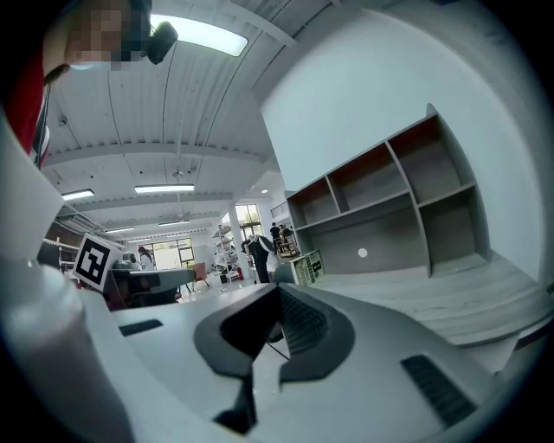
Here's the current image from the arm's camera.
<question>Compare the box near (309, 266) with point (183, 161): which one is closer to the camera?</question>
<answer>The box near (309, 266)</answer>
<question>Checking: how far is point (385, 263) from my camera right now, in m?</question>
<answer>0.514 m</answer>
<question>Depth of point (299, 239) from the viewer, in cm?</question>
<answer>78.3 cm</answer>
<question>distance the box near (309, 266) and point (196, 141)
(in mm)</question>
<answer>2404 mm</answer>
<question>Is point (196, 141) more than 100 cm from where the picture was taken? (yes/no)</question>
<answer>Yes</answer>
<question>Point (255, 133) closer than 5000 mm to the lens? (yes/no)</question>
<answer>Yes</answer>
